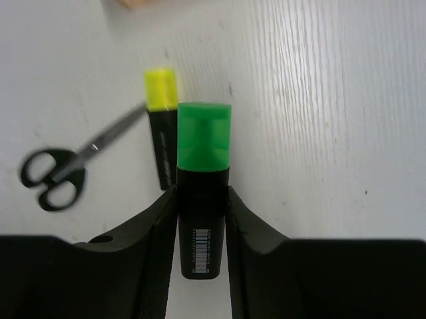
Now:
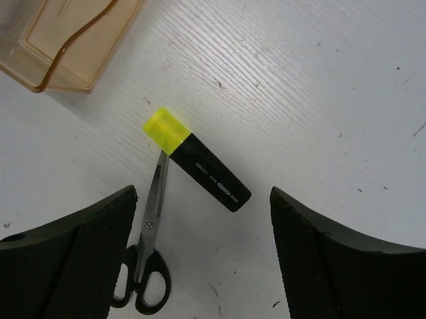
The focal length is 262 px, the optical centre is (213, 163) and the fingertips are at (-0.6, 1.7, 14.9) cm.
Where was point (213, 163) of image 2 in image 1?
[174, 142]
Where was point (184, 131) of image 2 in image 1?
[173, 102]
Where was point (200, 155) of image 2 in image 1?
[168, 128]
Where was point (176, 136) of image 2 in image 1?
[165, 101]
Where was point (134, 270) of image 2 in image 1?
[57, 169]
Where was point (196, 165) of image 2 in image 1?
[160, 133]
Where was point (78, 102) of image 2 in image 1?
[117, 13]
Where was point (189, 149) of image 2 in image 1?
[166, 117]
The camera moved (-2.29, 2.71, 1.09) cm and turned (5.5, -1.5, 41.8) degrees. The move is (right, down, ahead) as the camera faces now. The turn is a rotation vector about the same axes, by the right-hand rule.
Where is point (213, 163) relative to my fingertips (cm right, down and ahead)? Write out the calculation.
Same point in image 1: (174, 142)
Lens distortion: small
With the camera's turn undone = (174, 142) rotated by (-5.5, 1.5, -41.8) degrees = (185, 194)
Disparity in y = 194 − 163 = 31 px
Pixels from centre = 194 − 163 = 31 px
Depth = (focal length × move down − pixels from centre × move ahead) ÷ disparity = (262 × 2.71 − 31 × 1.09) ÷ 31 = (710.02 − 33.79) ÷ 31 = 676.23 ÷ 31 = 21.8 cm
Right of the camera = (x − centre x) × depth ÷ focal length = (213 − 213) × 21.8 ÷ 262 = 0.0 cm
Down from the camera = (y − centre y) × depth ÷ focal length = (163 − 163) × 21.8 ÷ 262 = 0.0 cm
From the fingertips = (right, down, depth) − fingertips = (0.0, 0.0, 21.8) − (-0.6, 1.7, 14.9) = (0.6, -1.7, 6.9) cm
If I closed now, would that point be between the fingertips? no
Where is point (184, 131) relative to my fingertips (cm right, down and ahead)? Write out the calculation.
Same point in image 1: (173, 102)
Lens distortion: small
With the camera's turn undone = (173, 102) rotated by (-5.5, 1.5, -41.8) degrees = (159, 165)
Disparity in y = 165 − 131 = 34 px
Pixels from centre = 165 − 163 = 2 px
Depth = (focal length × move down − pixels from centre × move ahead) ÷ disparity = (262 × 2.71 − 2 × 1.09) ÷ 34 = (710.02 − 2.18) ÷ 34 = 707.84 ÷ 34 = 20.8 cm
Right of the camera = (x − centre x) × depth ÷ focal length = (184 − 213) × 20.8 ÷ 262 = -2.3 cm
Down from the camera = (y − centre y) × depth ÷ focal length = (131 − 163) × 20.8 ÷ 262 = -2.5 cm
From the fingertips = (right, down, depth) − fingertips = (-2.3, -2.5, 20.8) − (-0.6, 1.7, 14.9) = (-1.7, -4.2, 5.9) cm
If I closed now, would that point be between the fingertips? no
